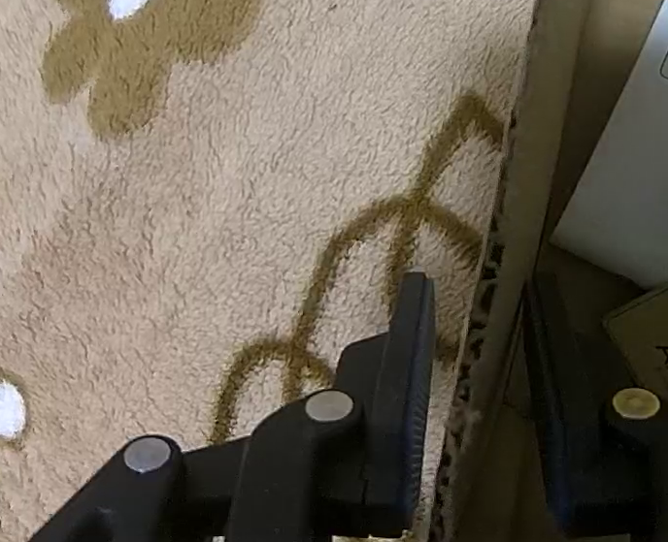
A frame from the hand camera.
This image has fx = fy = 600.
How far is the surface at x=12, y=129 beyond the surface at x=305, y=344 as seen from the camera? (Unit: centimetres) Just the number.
4.6
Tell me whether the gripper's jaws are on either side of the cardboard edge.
Yes, one on each side.
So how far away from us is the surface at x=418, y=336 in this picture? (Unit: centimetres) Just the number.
9.9
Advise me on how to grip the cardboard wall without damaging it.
Close the jaws gently on either side of the wall, since corrugated cardboard can crush under a hard squeeze.
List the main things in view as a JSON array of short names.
["patterned fabric", "cardboard box", "white flat object", "brown flat item", "black gripper"]
